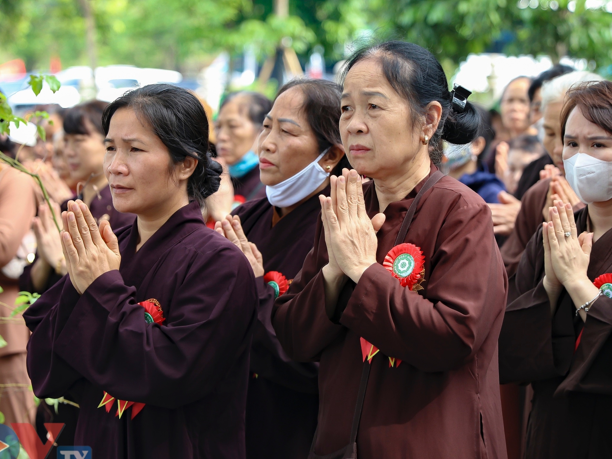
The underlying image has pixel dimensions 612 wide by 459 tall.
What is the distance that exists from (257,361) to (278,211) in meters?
0.75

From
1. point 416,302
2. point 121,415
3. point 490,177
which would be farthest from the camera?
point 490,177

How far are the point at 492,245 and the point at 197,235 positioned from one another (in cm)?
102

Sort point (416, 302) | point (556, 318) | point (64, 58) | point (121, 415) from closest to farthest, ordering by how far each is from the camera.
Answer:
point (416, 302) < point (121, 415) < point (556, 318) < point (64, 58)

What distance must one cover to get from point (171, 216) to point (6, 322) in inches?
79.5

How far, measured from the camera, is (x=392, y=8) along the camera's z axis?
419 inches

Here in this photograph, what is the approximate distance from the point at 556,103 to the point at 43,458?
3.13 meters

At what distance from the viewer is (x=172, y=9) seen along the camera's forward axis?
15.5 meters

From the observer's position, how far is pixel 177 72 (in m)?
29.2

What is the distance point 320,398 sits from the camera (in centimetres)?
248

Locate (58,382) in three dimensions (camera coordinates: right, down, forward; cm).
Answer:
(-83, 52, 262)

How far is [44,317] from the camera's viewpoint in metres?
2.69

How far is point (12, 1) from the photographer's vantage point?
1477cm

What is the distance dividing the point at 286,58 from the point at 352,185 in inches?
473

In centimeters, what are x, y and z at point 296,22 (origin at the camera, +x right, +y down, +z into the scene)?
(-15, -343, 1284)

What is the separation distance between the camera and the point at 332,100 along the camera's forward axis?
11.1 ft

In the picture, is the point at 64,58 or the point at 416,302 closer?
the point at 416,302

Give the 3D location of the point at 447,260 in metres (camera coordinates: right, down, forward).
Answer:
(0.42, 0.09, 2.27)

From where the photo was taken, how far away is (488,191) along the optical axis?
5017 mm

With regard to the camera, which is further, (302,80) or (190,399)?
(302,80)

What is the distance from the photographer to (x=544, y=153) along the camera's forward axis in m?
5.22

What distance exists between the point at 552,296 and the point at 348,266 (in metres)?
1.16

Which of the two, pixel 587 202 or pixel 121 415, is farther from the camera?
pixel 587 202
